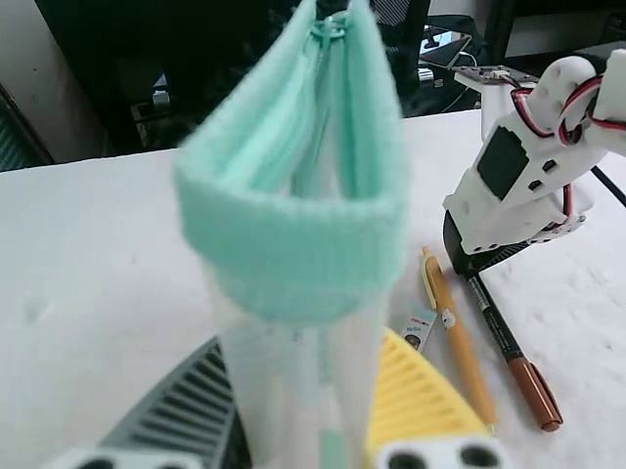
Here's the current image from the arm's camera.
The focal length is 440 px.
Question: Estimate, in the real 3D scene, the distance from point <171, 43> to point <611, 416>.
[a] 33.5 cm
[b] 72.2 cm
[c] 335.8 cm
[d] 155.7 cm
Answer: [b]

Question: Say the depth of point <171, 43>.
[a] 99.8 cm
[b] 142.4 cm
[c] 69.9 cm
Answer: [c]

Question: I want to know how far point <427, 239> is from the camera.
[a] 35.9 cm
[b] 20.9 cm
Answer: [a]

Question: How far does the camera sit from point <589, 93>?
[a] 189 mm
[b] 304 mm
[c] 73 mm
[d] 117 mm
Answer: [a]

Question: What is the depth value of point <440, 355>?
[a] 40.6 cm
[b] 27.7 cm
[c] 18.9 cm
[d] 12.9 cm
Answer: [b]

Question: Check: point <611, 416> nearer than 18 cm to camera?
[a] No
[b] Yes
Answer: [a]

